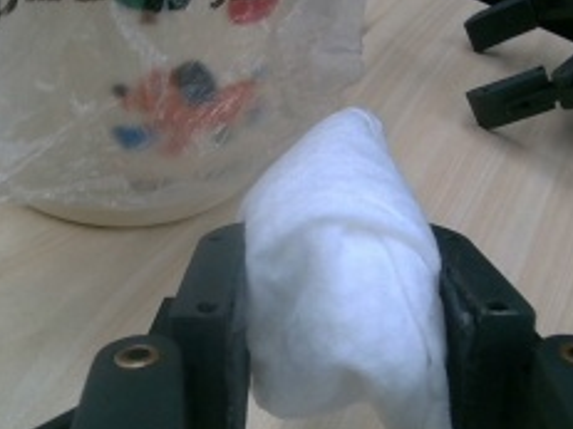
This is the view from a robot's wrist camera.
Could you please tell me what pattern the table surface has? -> Light wood grain
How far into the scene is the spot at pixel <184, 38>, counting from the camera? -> Somewhere near 14.5 centimetres.
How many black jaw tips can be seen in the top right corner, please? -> Two
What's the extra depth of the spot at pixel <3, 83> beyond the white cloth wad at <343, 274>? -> Around 4.7 centimetres, I think.
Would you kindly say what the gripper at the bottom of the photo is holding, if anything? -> It is holding a folded or bunched-up piece of soft white material, like a cloth or tissue.
